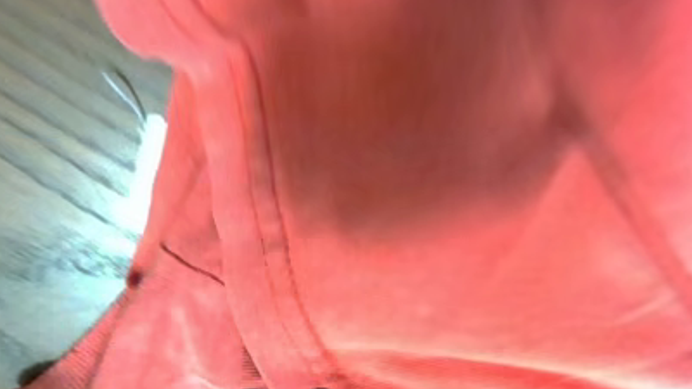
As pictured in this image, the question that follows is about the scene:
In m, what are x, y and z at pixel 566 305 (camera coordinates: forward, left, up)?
(0.171, -0.064, -0.033)

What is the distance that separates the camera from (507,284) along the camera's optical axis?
0.167m

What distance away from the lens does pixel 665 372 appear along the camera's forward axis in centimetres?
18.0

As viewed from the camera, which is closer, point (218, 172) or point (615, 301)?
point (218, 172)

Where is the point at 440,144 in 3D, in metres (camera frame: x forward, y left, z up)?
(0.155, -0.025, 0.013)

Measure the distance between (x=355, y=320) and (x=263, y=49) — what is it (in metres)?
0.080

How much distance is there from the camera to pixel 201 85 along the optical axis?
0.470 ft

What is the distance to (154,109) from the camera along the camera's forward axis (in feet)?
0.476

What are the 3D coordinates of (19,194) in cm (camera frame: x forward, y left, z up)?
(14.6, 9.0, 0.0)

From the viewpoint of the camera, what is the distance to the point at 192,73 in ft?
0.469

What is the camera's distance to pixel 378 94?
0.150 meters

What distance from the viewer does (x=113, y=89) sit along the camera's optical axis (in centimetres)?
14.3

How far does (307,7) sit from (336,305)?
0.266ft

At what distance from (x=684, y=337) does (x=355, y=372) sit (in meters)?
0.099

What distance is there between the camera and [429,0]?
0.145 meters

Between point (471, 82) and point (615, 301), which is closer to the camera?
point (471, 82)

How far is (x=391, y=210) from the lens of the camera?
6.21 inches

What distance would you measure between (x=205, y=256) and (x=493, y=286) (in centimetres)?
8.3

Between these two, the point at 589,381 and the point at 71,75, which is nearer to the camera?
the point at 71,75

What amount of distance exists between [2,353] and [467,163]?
14.6cm

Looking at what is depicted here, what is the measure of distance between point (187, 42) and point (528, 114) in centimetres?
9.0
